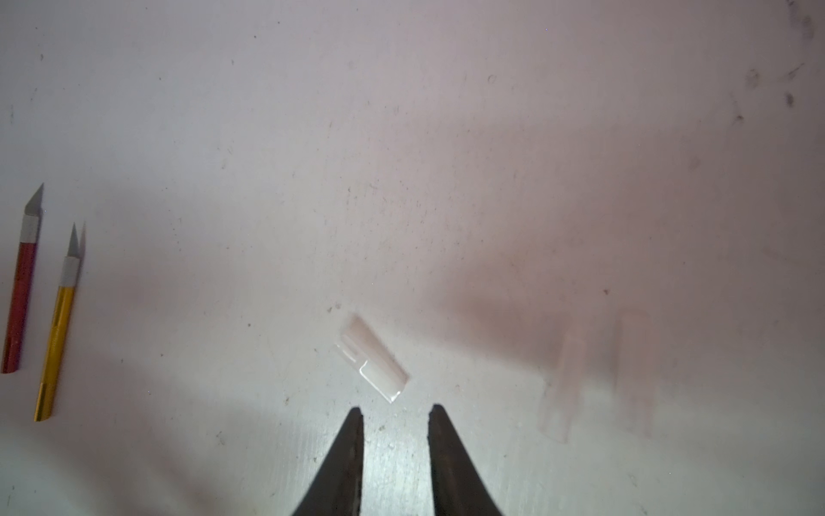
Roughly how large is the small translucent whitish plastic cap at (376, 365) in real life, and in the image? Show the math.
Actual span ≈ 4.5 cm
Edge pixels: (343, 326), (401, 393)
Span in the image = sqrt((401 - 343)^2 + (393 - 326)^2) = 89 px
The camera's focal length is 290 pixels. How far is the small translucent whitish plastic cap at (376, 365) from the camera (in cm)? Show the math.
Depth = focal length * actual span / span in the image = 290 * 4.5 / 89 = 14.7 cm
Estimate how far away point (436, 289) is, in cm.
14.8
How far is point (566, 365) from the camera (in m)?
0.131
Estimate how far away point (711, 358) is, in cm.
11.8
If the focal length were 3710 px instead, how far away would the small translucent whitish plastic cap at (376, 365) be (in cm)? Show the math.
Depth = focal length * actual span / span in the image = 3710 * 4.5 / 89 = 187.6 cm
